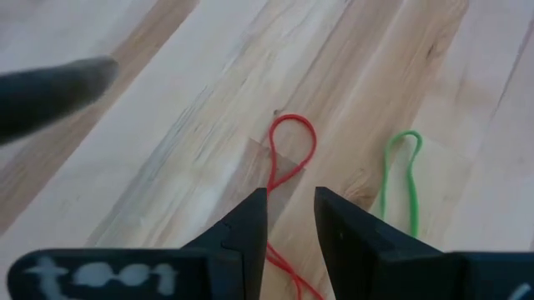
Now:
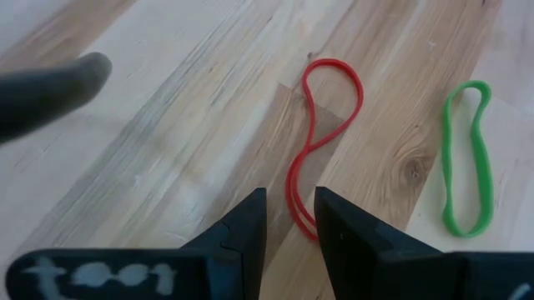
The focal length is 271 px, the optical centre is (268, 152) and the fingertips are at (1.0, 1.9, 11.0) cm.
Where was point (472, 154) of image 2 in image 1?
[407, 193]
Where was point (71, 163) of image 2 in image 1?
[95, 209]
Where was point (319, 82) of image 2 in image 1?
[282, 135]
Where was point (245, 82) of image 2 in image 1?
[223, 139]
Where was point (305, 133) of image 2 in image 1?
[268, 176]
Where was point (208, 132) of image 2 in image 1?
[193, 182]
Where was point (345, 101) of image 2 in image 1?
[303, 149]
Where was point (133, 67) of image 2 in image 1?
[135, 132]
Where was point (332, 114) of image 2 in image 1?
[292, 162]
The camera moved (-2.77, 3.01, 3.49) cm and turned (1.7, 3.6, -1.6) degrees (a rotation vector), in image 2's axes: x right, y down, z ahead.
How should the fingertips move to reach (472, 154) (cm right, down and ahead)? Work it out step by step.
Match in image 1: (407, 193)
Lens distortion: small
Corrected for the turn = (407, 193) rotated by (-1.7, -3.6, 1.6) degrees = (386, 203)
Disparity in x = 386 - 472 = -86 px
Pixels from centre = 386 - 268 = 118 px
Depth = (focal length × move right - pixels from centre × move ahead) / disparity = (271 × (-2.77) - 118 × 3.49) / (-86) = (-750.67 - 411.82) / (-86) = -1162.49 / (-86) = 13.5 cm
Right of the camera = (x - centre x) × depth / focal length = (472 - 268) × 13.5 / 271 = 10.2 cm
Down from the camera = (y - centre y) × depth / focal length = (154 - 152) × 13.5 / 271 = 0.1 cm
Offset = (right, down, depth) - fingertips = (10.2, 0.1, 13.5) - (1.0, 1.9, 11.0) = (9.2, -1.8, 2.5) cm
Would closing now pinch that exact spot? no
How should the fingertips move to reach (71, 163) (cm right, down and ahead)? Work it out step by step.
Match in image 1: (95, 209)
Lens distortion: small
Corrected for the turn = (95, 209) rotated by (-1.7, -3.6, 1.6) degrees = (67, 215)
Disparity in y = 215 - 163 = 52 px
Pixels from centre = 215 - 152 = 63 px
Depth = (focal length × move down - pixels from centre × move ahead) / disparity = (271 × 3.01 - 63 × 3.49) / 52 = (815.71 - 219.87) / 52 = 595.84 / 52 = 11.5 cm
Right of the camera = (x - centre x) × depth / focal length = (71 - 268) × 11.5 / 271 = -8.4 cm
Down from the camera = (y - centre y) × depth / focal length = (163 - 152) × 11.5 / 271 = 0.5 cm
Offset = (right, down, depth) - fingertips = (-8.4, 0.5, 11.5) - (1.0, 1.9, 11.0) = (-9.4, -1.4, 0.5) cm
Would closing now pinch that exact spot? no
